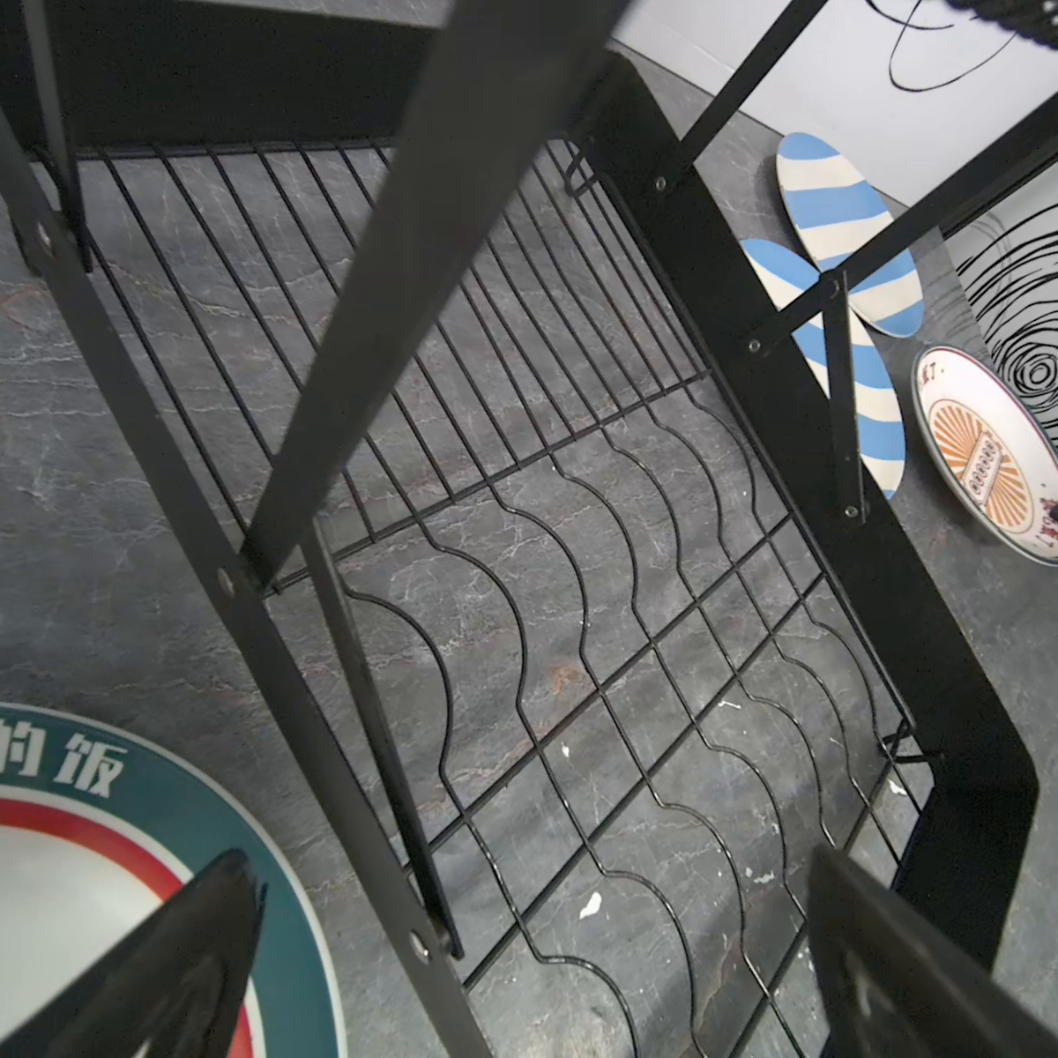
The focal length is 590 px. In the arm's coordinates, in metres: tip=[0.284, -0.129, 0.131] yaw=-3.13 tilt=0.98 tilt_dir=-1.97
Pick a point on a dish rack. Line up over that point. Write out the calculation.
Dish rack: pixel (614, 670)
Spot straight below the gripper: (343, 832)
Offset right in the picture ≈ 0.109 m
Offset up in the picture ≈ 0.058 m
Picture right, in the arm's axes = (cos(yaw), sin(yaw)) = (cos(-3.13), sin(-3.13)) = (-1.000, -0.012)
Picture up, in the arm's axes = (-sin(yaw), cos(yaw)) = (0.012, -1.000)
Move = offset right · picture right + offset up · picture up = 0.109 · (-1.000, -0.012) + 0.058 · (0.012, -1.000) = (-0.108, -0.059) m
Target = tip + move = (0.284, -0.129) + (-0.108, -0.059) = (0.176, -0.188) m
Length of the move = √((-0.108)² + (-0.059)²) = 0.123 m
Already lined up (within 0.02 m)? 0.123 ≥ 0.02, so no
